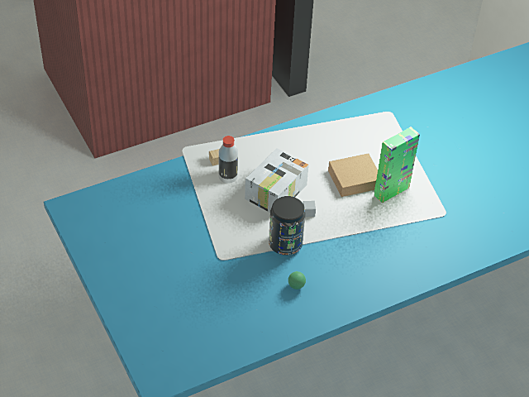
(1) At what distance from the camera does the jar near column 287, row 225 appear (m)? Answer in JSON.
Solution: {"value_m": 2.49}
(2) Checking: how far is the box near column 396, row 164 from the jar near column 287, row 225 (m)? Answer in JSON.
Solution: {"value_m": 0.34}
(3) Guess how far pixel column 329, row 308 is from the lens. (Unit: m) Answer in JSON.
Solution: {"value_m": 2.47}
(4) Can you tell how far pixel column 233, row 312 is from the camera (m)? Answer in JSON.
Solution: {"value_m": 2.46}
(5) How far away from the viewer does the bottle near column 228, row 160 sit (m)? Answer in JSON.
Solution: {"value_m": 2.68}
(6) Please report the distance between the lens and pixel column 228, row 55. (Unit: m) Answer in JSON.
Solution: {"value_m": 3.75}
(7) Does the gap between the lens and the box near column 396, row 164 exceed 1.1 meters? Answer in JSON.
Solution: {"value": true}
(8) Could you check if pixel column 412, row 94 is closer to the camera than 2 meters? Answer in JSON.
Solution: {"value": false}
